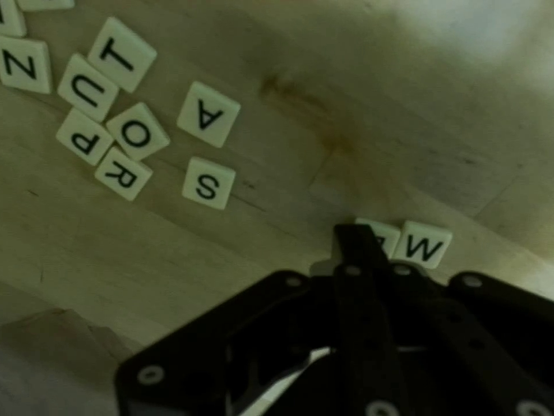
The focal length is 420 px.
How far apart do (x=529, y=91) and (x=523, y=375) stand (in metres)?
0.097

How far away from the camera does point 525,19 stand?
0.411 feet

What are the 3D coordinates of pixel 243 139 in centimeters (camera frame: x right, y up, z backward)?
(-1.3, 2.6, -16.1)

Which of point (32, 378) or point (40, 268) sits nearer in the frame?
point (40, 268)

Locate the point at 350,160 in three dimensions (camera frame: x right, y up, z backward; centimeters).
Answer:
(2.7, 1.8, -15.9)

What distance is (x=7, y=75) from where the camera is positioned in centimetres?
15.6

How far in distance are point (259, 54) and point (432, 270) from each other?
0.372 ft

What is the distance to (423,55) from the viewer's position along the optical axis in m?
0.135

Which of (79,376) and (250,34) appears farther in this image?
(79,376)

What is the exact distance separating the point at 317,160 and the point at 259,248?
0.168 ft

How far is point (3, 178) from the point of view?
189 millimetres

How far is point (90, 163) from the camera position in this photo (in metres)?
0.177

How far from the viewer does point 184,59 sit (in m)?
0.147

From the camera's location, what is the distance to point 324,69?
142 millimetres

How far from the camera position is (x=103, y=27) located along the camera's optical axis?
144mm

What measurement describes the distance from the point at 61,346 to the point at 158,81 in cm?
18.4

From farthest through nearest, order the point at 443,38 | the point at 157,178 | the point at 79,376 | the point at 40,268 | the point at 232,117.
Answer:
the point at 79,376 → the point at 40,268 → the point at 157,178 → the point at 232,117 → the point at 443,38

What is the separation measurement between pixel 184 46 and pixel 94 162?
2.48 inches

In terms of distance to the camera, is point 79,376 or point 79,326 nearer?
point 79,326

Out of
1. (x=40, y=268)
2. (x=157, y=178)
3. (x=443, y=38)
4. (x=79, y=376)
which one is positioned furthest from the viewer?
(x=79, y=376)

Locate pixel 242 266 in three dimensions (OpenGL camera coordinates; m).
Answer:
(-0.016, -0.027, -0.197)

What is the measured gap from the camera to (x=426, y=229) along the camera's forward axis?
0.558 feet

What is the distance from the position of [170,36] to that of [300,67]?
0.148ft
